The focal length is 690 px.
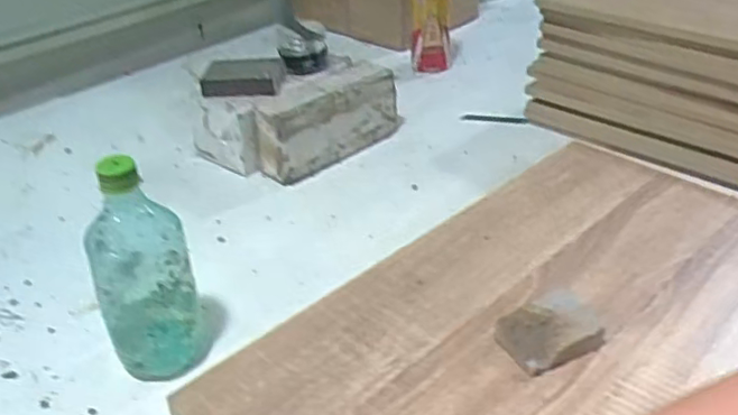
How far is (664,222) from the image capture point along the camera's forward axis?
2.285 ft

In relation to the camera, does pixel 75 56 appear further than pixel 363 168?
Yes

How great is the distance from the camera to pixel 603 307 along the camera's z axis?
59.0 centimetres

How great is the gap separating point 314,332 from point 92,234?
0.21m

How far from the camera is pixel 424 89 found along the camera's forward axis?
1143 mm

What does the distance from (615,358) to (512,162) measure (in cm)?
43.7

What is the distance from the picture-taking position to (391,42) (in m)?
1.41

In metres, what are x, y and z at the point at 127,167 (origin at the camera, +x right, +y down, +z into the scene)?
(-0.187, -0.031, 0.536)

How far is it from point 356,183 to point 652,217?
0.36 m

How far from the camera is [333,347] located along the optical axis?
0.56m

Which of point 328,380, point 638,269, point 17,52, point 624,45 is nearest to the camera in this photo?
point 328,380

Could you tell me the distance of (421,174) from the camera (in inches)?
35.72

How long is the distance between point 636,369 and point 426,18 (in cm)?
75.7

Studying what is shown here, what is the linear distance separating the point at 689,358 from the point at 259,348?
340 millimetres

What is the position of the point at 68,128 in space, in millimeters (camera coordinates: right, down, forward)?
(-458, -121, 1056)

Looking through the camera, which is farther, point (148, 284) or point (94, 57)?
point (94, 57)

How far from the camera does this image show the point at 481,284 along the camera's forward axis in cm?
62.2

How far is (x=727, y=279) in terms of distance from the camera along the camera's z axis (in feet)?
2.02

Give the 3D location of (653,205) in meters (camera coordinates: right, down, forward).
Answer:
(0.296, -0.002, 0.717)

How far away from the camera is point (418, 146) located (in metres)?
0.97

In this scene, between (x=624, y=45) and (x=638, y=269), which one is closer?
(x=638, y=269)

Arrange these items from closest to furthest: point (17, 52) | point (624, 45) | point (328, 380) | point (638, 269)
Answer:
point (328, 380) < point (638, 269) < point (624, 45) < point (17, 52)

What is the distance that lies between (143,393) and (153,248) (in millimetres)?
141
